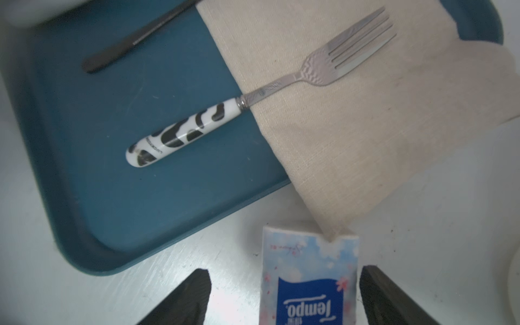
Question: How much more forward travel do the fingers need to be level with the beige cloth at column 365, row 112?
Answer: That'd be 0.060 m.

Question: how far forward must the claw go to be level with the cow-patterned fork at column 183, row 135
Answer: About 0.055 m along the axis.

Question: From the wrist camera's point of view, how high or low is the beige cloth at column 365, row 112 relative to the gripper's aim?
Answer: Around 0.065 m up, I think.

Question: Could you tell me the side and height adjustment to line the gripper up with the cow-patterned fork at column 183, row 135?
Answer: Move the gripper 0.063 m left and 0.052 m up.

